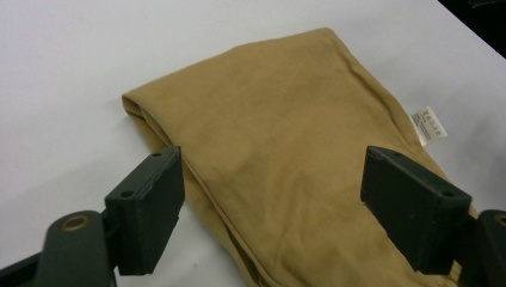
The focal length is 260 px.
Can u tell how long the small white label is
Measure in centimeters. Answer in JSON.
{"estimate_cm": 2.4}
